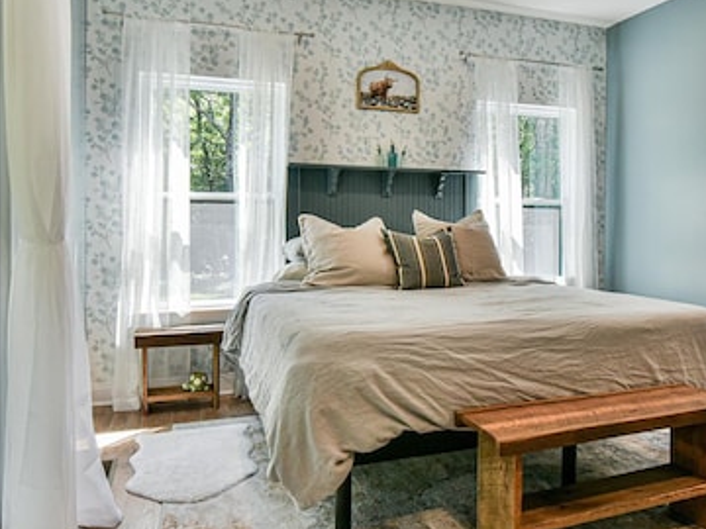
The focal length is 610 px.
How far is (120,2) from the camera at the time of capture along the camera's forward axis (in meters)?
3.78

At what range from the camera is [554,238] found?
4800 millimetres

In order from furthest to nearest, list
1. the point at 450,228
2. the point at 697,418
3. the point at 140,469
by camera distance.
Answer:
the point at 450,228 > the point at 140,469 > the point at 697,418

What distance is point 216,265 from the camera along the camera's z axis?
13.4 feet

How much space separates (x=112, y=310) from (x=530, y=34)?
361 cm

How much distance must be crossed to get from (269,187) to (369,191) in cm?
73

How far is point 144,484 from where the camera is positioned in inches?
107

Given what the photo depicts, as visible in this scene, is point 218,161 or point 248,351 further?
point 218,161

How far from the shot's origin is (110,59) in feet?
12.5

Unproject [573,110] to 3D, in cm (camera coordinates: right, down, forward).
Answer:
(176, -123, 462)

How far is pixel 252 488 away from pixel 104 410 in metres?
1.58

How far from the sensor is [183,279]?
3885 millimetres

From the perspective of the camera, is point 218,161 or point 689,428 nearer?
point 689,428

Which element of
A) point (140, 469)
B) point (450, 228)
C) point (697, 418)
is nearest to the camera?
point (697, 418)

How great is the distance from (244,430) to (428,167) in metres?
2.17

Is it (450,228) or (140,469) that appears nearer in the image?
(140,469)

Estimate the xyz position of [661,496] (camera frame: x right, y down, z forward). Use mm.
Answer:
(1059, 791, 2049)

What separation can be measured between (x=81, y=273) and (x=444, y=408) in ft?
7.96

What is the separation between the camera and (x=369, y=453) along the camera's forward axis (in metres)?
2.18

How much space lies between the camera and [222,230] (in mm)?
4060

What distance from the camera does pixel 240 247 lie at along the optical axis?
3.93 meters

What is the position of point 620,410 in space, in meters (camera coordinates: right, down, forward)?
(0.94, 0.51, 2.09)

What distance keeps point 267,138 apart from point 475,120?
156 cm
